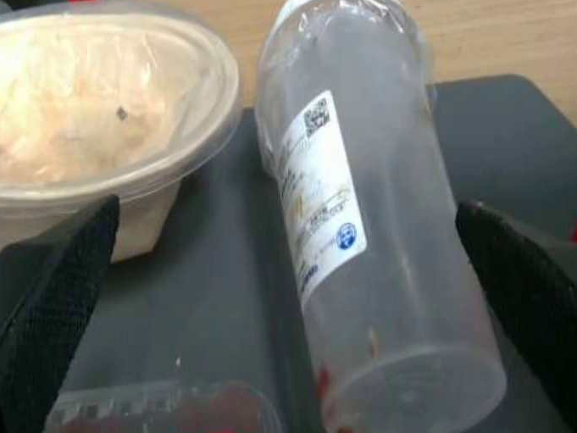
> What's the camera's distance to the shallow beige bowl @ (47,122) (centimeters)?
25.5 cm
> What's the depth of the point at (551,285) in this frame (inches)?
3.6 in
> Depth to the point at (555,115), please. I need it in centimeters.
28.0 cm
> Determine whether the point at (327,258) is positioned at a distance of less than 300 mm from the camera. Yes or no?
yes
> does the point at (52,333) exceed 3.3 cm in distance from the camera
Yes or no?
yes
